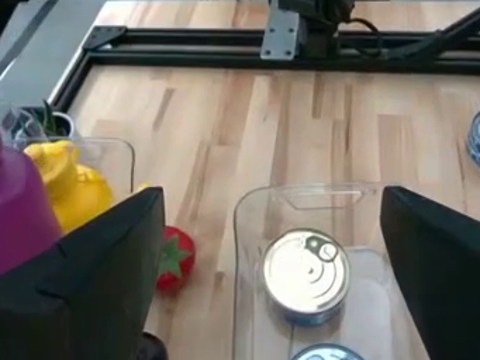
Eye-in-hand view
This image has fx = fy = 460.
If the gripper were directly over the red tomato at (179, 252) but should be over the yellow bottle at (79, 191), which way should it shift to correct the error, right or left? left
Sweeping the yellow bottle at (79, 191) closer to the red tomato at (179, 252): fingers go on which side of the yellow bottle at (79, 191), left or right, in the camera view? left
